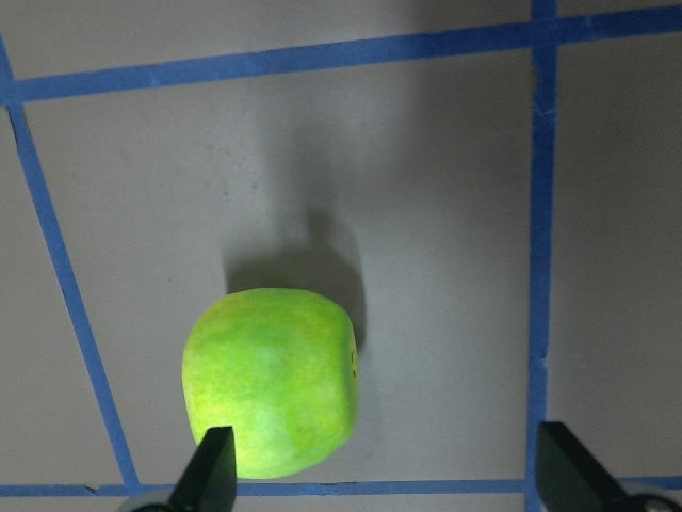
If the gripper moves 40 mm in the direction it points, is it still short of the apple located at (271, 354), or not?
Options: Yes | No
No
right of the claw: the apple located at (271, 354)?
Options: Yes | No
No
